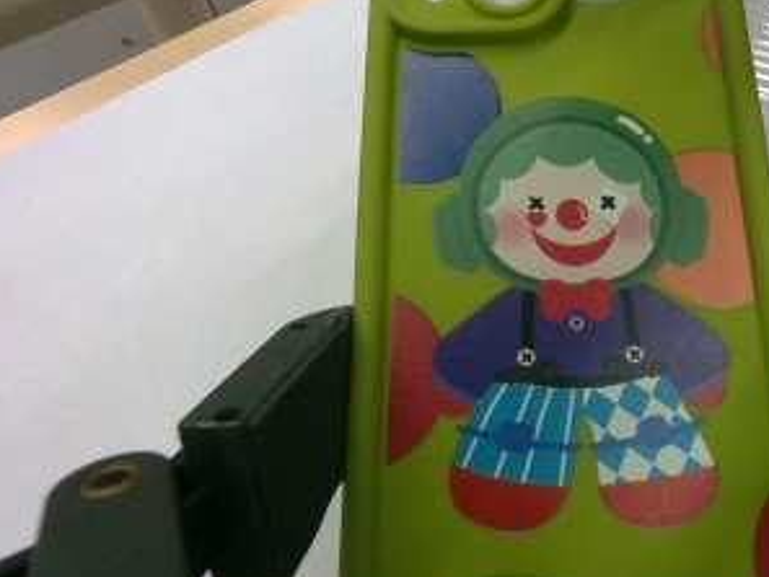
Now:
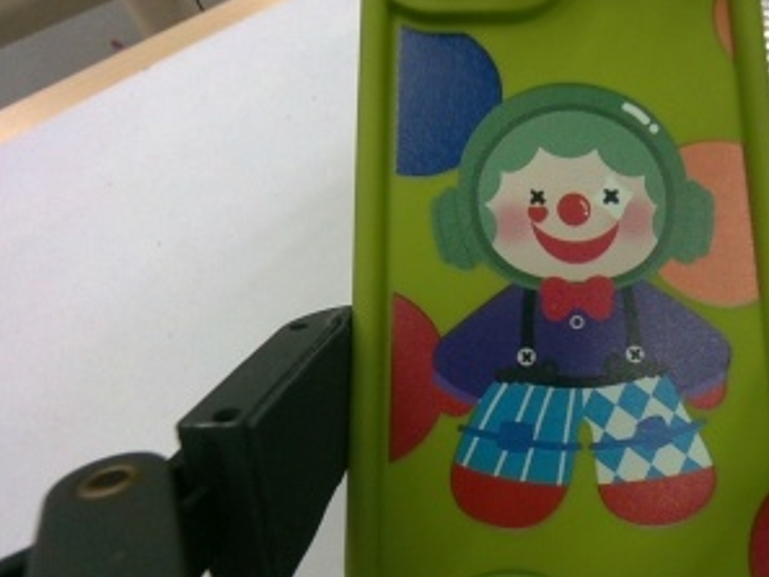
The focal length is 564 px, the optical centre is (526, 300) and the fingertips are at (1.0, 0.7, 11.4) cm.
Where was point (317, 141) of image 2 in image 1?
[341, 143]
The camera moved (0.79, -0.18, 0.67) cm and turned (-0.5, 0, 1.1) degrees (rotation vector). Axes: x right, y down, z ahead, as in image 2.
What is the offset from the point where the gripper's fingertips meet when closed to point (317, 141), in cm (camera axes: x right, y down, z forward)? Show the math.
Match in image 1: (341, 143)
Lens distortion: small
Corrected for the turn = (341, 143) rotated by (0.5, 0, -1.1) degrees = (338, 141)
Shift in x = 338 - 317 = 21 px
Pixels from centre = 338 - 526 = -188 px
Depth = (focal length * move right - pixels from centre * move ahead) / shift = (564 * 0.79 - (-188) * 0.67) / 21 = (445.56 - (-125.96)) / 21 = 571.52 / 21 = 27.2 cm
Right of the camera = (x - centre x) * depth / focal length = (317 - 526) * 27.2 / 564 = -10.1 cm
Down from the camera = (y - centre y) * depth / focal length = (141 - 300) * 27.2 / 564 = -7.7 cm
Offset = (right, down, depth) - fingertips = (-10.1, -7.7, 27.2) - (1.0, 0.7, 11.4) = (-11.1, -8.4, 15.8) cm
Between the fingers? no
